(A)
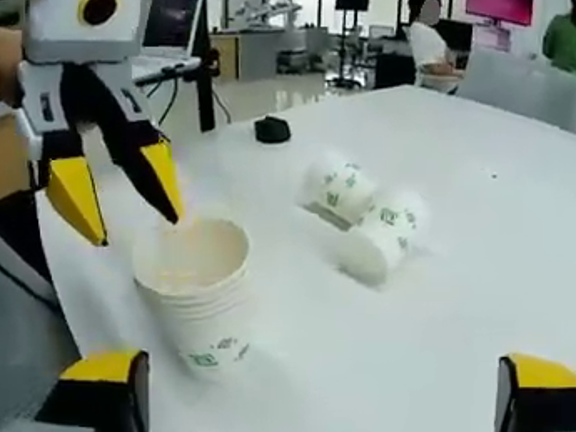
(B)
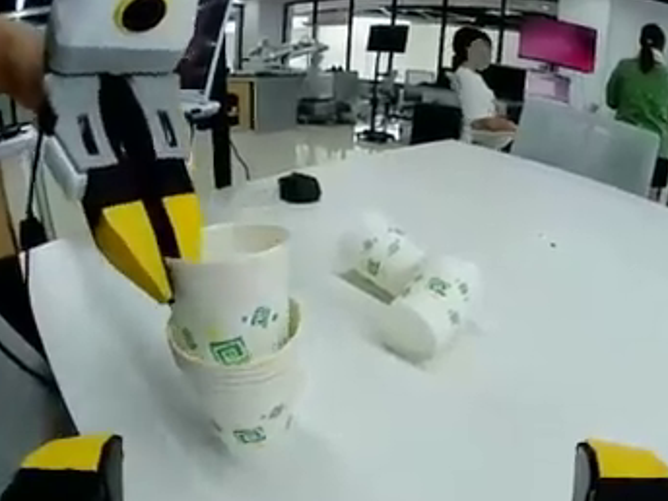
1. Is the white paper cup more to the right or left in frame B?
left
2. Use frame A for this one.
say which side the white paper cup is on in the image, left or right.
right
